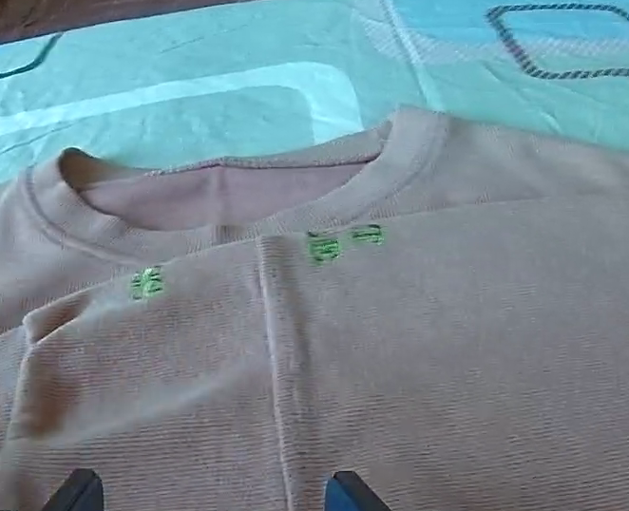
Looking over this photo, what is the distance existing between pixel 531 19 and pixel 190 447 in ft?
1.170

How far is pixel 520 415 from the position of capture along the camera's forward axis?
0.205m

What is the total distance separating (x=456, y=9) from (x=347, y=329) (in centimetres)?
29.6

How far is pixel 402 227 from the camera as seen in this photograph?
0.274 metres

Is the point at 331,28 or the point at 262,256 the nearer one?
the point at 262,256

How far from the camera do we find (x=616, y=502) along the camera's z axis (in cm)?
17.8

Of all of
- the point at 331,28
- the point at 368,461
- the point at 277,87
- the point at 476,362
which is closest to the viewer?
the point at 368,461

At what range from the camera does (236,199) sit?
11.89 inches

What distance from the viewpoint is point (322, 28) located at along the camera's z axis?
44.1 cm

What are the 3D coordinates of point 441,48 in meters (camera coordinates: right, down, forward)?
(0.077, -0.122, 0.405)

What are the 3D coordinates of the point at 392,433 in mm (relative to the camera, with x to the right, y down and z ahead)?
(24, 52, 204)

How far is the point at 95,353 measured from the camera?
23.5 centimetres

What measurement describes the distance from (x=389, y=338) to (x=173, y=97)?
0.225 m

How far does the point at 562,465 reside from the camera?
19.0 centimetres

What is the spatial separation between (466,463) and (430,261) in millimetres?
86

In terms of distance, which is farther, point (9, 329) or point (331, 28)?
point (331, 28)

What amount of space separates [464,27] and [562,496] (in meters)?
0.320

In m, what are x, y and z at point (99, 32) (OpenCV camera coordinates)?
(-0.155, -0.168, 0.493)

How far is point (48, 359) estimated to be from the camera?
23.0 centimetres

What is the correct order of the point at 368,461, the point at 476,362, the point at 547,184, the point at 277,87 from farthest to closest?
the point at 277,87, the point at 547,184, the point at 476,362, the point at 368,461

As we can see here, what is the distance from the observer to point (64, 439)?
0.680ft

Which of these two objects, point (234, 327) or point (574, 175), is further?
point (574, 175)

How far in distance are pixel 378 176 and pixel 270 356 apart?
0.106 metres
